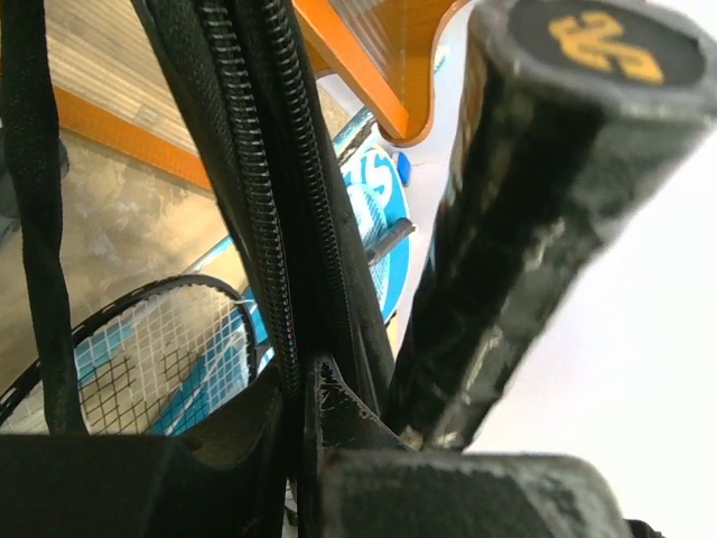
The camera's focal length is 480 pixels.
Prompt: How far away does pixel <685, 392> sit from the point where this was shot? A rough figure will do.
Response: 0.67 m

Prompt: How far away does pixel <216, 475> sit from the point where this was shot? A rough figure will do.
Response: 0.04 m

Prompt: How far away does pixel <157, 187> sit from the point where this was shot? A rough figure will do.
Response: 0.34 m

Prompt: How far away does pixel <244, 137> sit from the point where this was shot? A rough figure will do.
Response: 0.09 m

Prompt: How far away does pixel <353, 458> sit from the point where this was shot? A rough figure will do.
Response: 0.03 m

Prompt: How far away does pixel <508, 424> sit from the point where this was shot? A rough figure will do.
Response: 0.75 m

